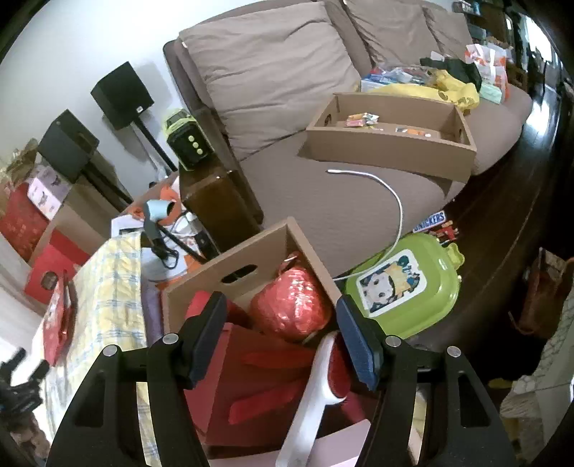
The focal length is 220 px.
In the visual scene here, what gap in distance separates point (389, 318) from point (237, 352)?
1.049 feet

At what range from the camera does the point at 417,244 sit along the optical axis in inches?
15.75

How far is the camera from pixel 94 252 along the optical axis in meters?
0.587

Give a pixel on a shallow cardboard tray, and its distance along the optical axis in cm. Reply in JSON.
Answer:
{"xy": [391, 147], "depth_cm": 37.4}

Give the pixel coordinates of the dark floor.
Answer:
(509, 201)

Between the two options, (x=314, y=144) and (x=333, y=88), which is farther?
(x=333, y=88)

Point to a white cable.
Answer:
(400, 210)

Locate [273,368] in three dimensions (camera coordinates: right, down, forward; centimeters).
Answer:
(-0.8, 12.5, 18.7)

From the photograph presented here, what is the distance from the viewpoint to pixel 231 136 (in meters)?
0.601

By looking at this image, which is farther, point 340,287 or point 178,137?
point 340,287

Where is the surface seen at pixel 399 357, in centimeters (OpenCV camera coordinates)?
(4.2, 4.2, 6.2)

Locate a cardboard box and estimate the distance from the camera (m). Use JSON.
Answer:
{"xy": [230, 266], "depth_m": 0.329}

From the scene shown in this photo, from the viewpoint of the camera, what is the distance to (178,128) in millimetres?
286

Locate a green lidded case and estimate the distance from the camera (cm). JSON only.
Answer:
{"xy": [405, 287], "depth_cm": 37.4}

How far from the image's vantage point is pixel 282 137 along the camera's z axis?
614 millimetres

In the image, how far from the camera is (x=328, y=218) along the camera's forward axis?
16.29 inches

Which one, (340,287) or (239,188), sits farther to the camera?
(340,287)

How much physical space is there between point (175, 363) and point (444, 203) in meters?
0.579

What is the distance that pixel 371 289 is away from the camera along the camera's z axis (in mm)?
415

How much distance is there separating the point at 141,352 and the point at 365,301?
16.43 inches

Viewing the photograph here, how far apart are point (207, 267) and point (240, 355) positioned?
0.176 meters

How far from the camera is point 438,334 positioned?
51.0 centimetres
